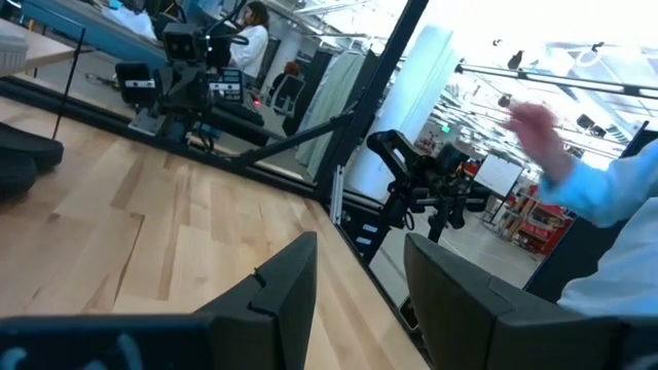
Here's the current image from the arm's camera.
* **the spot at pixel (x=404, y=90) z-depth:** 399.0 cm
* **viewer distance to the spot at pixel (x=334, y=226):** 72.9 cm
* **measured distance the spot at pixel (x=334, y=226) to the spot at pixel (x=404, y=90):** 359.7 cm
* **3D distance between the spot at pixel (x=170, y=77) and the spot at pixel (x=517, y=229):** 426.5 cm
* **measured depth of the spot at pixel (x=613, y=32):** 373.7 cm
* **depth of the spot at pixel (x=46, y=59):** 35.0 cm
